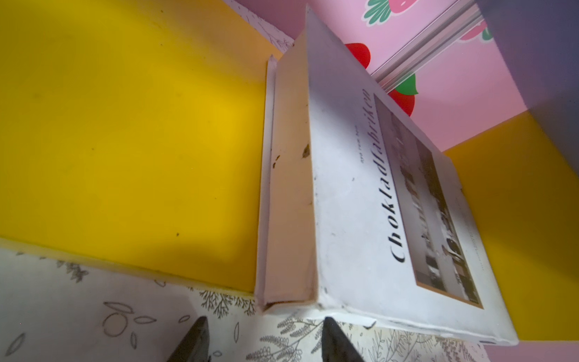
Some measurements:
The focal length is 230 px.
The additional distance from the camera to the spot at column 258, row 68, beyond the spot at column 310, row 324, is 5.3 cm.
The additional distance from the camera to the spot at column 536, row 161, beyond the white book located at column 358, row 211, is 12.9 cm.
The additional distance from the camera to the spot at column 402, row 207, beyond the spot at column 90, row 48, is 6.2 cm.
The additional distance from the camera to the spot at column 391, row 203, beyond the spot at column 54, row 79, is 6.8 cm.
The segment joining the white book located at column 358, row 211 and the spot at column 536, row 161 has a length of 23.8 cm.
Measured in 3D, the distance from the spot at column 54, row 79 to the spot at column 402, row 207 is 18.8 cm.
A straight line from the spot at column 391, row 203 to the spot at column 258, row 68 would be 13.3 cm long.
